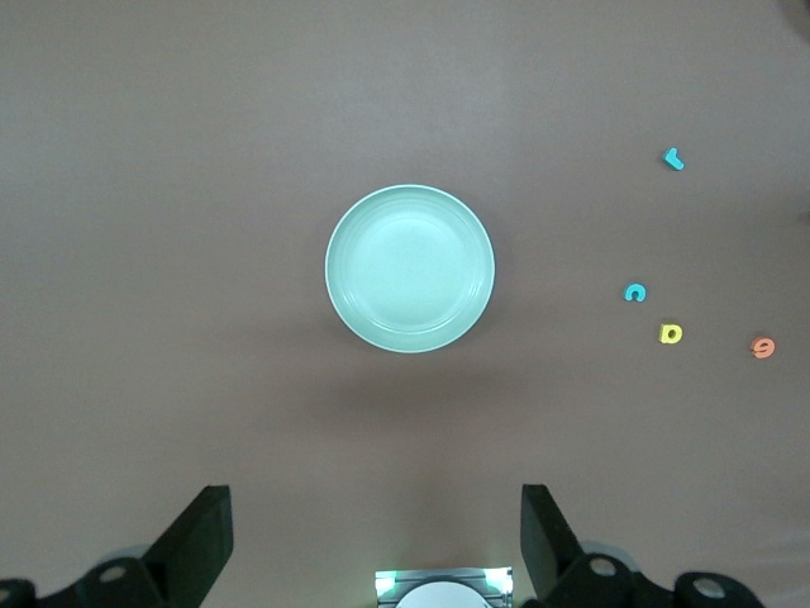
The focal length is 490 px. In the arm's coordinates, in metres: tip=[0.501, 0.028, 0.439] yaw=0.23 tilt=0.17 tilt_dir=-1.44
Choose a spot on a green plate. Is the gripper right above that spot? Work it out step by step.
Green plate: pixel (409, 253)
Spot straight below the gripper: (406, 269)
Error right in the image ≈ 0.004 m
Error up in the image ≈ 0.018 m
Image right, in the arm's axes = (cos(yaw), sin(yaw)) = (cos(0.23), sin(0.23)) = (0.974, 0.228)
Image up, in the arm's axes = (-sin(yaw), cos(yaw)) = (-0.228, 0.974)
Move = error right × image right + error up × image up = 0.004 × (0.974, 0.228) + 0.018 × (-0.228, 0.974) = (0.000, 0.018) m
Goal = tip + move = (0.501, 0.028) + (0.000, 0.018) = (0.501, 0.046) m
Distance to move = √(0.000² + 0.018²) = 0.018 m
Lined up (within 0.02 m)? 0.018 < 0.02, so yes
